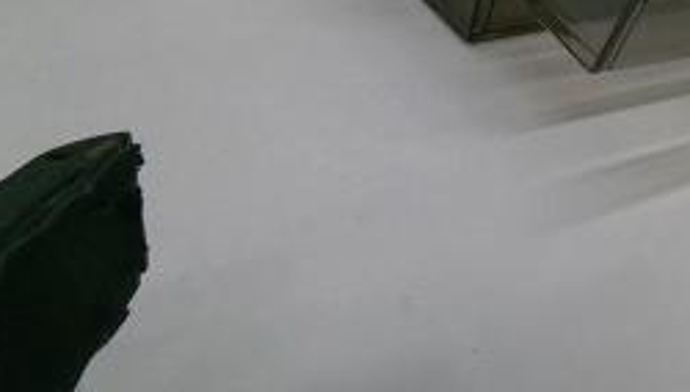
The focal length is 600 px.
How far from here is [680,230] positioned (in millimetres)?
185

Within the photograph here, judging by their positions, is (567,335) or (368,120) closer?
(567,335)

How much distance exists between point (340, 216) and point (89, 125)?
85 millimetres

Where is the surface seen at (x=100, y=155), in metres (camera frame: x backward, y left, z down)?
(-0.081, 0.032, -0.005)

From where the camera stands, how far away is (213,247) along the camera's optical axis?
16.5 cm

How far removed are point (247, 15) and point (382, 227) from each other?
12.2 centimetres

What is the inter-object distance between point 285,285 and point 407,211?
45 mm

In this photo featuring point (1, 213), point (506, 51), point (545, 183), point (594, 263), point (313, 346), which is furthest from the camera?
point (506, 51)

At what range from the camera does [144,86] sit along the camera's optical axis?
0.208 m

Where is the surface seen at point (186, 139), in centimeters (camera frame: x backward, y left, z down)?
(-19.3, 5.0, -1.8)

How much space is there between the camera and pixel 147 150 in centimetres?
18.8

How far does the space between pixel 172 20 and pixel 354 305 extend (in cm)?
14.6

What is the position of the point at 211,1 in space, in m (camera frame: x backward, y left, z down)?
(-0.251, 0.056, -0.082)

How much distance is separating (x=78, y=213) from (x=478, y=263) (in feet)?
0.391

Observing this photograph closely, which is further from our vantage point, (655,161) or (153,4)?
(153,4)

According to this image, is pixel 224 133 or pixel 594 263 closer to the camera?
pixel 594 263

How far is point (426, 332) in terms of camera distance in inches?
6.04

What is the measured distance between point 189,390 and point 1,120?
0.363 feet

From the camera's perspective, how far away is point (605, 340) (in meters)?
0.156

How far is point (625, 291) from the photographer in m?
0.167

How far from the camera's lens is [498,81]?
0.232 meters

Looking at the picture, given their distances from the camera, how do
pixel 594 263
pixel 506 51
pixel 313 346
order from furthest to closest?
pixel 506 51
pixel 594 263
pixel 313 346

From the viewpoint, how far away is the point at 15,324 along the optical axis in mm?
66
